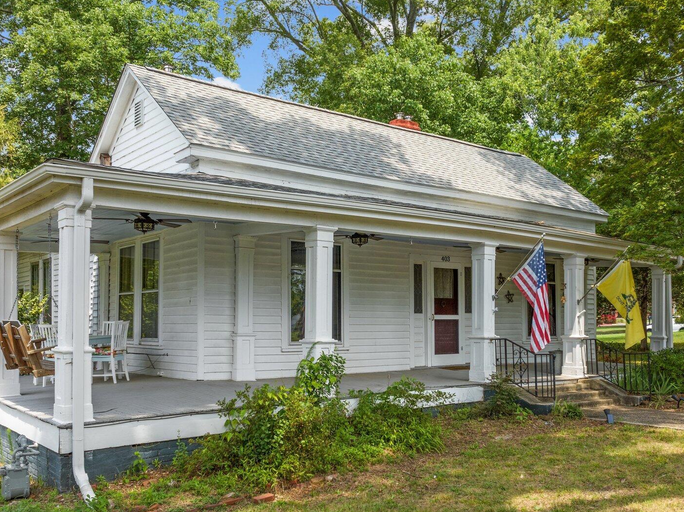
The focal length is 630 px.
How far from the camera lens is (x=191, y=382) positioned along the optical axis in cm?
1000

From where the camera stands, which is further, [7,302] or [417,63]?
[417,63]

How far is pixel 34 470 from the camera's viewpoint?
7083 millimetres

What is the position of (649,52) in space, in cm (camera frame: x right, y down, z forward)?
(624, -411, 1278)

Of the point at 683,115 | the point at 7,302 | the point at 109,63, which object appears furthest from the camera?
the point at 109,63

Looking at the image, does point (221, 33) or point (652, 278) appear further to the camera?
point (221, 33)

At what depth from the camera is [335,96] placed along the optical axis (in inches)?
1208

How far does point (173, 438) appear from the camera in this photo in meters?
7.10

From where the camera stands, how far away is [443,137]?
646 inches

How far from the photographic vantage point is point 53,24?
2126 cm

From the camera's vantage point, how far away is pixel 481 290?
10632 mm

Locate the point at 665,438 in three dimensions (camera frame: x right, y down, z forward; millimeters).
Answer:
(4449, 2504, 8338)

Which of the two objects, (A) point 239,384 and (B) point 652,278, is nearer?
(A) point 239,384

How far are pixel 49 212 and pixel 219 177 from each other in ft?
10.4

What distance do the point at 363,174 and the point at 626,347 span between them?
21.1 ft

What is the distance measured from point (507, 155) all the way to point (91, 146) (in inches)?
589

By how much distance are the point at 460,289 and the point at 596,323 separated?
17.9 ft

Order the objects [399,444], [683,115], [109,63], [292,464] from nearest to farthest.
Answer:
[292,464] → [399,444] → [683,115] → [109,63]

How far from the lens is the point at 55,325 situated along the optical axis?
541 inches

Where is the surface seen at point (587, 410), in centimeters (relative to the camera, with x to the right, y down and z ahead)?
(419, 264, 1040)

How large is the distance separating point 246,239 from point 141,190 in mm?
3435

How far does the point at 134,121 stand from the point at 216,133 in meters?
2.88

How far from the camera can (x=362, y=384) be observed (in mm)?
10035
